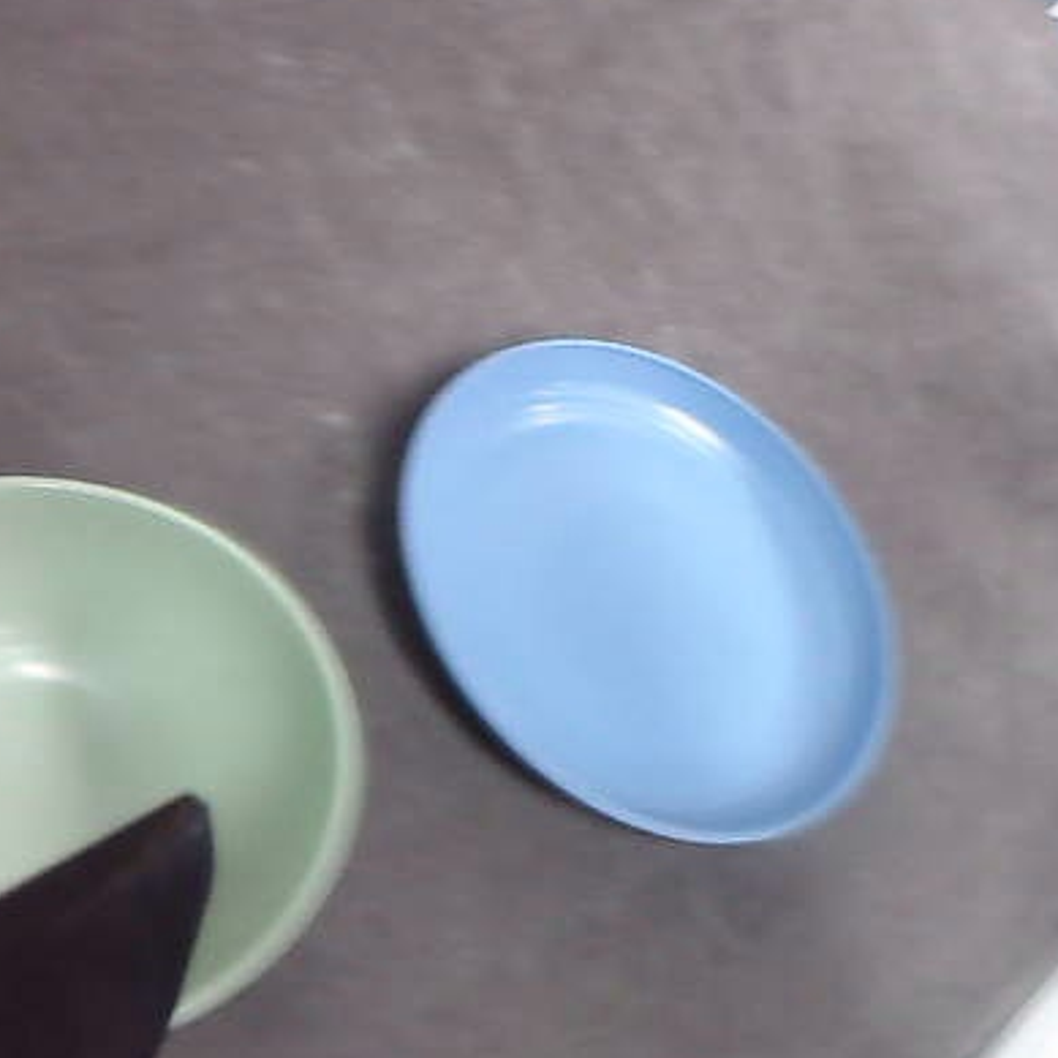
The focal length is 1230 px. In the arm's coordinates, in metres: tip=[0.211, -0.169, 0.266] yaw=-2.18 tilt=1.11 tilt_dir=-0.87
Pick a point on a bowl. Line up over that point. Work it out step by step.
Bowl: pixel (28, 716)
Spot straight below the gripper: below the image
Gap right in the image ≈ -0.072 m
Gap up in the image ≈ 0.115 m
Image right, in the arm's axes = (cos(yaw), sin(yaw)) = (cos(-2.18), sin(-2.18)) = (-0.572, -0.820)
Image up, in the arm's axes = (-sin(yaw), cos(yaw)) = (0.820, -0.572)
Move = gap right × image right + gap up × image up = -0.072 × (-0.572, -0.820) + 0.115 × (0.820, -0.572) = (0.135, -0.007) m
Target = tip + move = (0.211, -0.169) + (0.135, -0.007) = (0.346, -0.176) m
Length of the move = √(0.135² + (-0.007)²) = 0.135 m
Lined up already (within 0.02 m)? 0.135 ≥ 0.02, so no
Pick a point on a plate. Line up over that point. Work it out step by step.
Plate: pixel (640, 586)
Spot straight below the gripper: below the image
Gap right in the image ≈ 0.110 m
Gap up in the image ≈ 0.225 m
Image right, in the arm's axes = (cos(yaw), sin(yaw)) = (cos(-2.18), sin(-2.18)) = (-0.572, -0.820)
Image up, in the arm's axes = (-sin(yaw), cos(yaw)) = (0.820, -0.572)
Move = gap right × image right + gap up × image up = 0.110 × (-0.572, -0.820) + 0.225 × (0.820, -0.572) = (0.122, -0.219) m
Target = tip + move = (0.211, -0.169) + (0.122, -0.219) = (0.333, -0.388) m
Length of the move = √(0.122² + (-0.219)²) = 0.251 m
Lined up already (within 0.02 m)? 0.251 ≥ 0.02, so no
